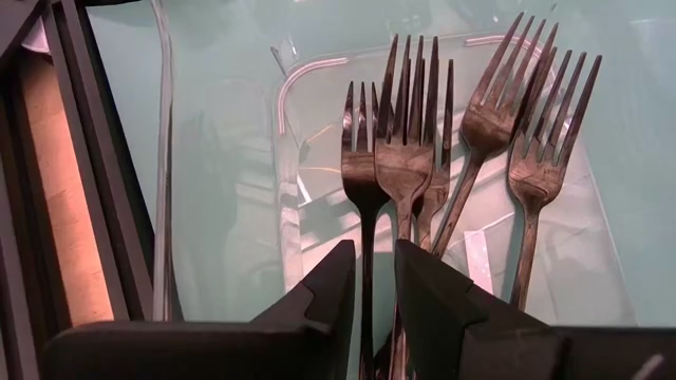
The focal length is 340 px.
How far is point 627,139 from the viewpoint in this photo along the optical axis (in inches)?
6.53

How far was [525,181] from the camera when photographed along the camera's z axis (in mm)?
151

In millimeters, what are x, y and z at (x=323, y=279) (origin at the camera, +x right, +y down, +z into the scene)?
(-4, 19, 76)

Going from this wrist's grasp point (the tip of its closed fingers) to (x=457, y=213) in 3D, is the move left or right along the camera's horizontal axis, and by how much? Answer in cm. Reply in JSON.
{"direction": "right", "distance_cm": 4.1}

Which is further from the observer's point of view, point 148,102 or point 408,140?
point 148,102

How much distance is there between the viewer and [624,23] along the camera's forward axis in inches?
7.17

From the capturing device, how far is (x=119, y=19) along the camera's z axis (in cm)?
20.6

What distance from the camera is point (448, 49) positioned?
6.92 inches

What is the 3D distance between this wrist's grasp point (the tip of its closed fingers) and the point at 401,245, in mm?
13

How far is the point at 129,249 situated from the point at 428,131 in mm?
151

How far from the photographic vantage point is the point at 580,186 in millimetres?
163

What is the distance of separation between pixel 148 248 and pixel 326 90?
0.398ft

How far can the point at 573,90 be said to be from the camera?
16.0 cm

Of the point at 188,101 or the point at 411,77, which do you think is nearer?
the point at 411,77

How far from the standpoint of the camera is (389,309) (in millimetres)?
142

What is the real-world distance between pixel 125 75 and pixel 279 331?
0.218 metres

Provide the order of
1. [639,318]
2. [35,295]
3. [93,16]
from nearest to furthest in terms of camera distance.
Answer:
[639,318], [35,295], [93,16]

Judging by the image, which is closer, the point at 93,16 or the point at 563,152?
the point at 563,152

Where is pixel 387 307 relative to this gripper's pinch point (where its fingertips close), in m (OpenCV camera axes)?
(0.009, 0.028, 0.033)

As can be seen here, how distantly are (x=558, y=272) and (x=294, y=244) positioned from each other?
12.0cm

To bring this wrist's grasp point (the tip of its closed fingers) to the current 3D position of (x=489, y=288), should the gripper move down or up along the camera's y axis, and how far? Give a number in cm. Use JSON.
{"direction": "down", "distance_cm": 2.2}

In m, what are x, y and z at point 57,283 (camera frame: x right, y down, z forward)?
(-0.146, 0.046, 0.174)

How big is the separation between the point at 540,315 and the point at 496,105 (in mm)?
95

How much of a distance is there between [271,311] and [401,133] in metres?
0.108

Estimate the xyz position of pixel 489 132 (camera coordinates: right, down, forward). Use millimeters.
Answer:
(68, -28, 157)

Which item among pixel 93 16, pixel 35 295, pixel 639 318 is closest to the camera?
pixel 639 318

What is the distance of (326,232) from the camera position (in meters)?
0.165
